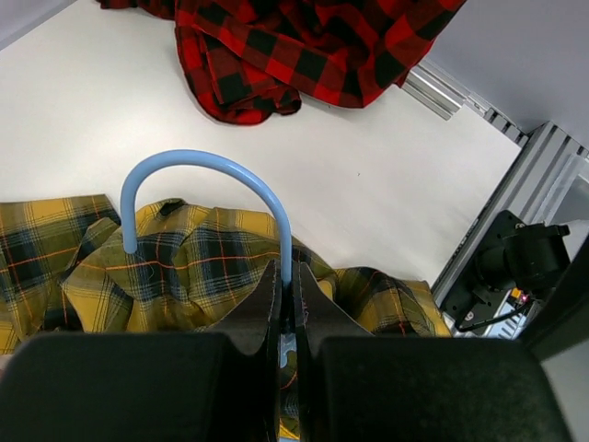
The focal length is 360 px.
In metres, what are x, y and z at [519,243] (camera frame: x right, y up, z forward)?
(0.268, -0.023, 0.426)

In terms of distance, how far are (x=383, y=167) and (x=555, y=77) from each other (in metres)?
0.315

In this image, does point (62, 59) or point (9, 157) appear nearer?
point (9, 157)

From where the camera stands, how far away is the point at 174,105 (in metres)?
0.534

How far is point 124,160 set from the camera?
1.638ft

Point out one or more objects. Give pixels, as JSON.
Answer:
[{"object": "thin light-blue wire hanger", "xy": [286, 235]}]

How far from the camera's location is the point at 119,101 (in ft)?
1.710

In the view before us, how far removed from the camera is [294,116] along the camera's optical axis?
560 millimetres

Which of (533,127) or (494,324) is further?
(533,127)

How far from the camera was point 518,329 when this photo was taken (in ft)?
1.711

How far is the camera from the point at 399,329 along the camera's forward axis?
0.356 m

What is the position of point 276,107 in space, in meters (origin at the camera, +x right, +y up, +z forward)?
(-0.029, 0.175, 0.537)

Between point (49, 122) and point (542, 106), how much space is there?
78.6 centimetres

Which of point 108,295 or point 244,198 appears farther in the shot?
point 244,198

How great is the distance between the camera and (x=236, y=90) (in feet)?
1.718

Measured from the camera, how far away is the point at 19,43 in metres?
0.523

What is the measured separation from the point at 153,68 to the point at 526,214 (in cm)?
63.3

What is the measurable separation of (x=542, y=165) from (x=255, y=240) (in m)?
0.519
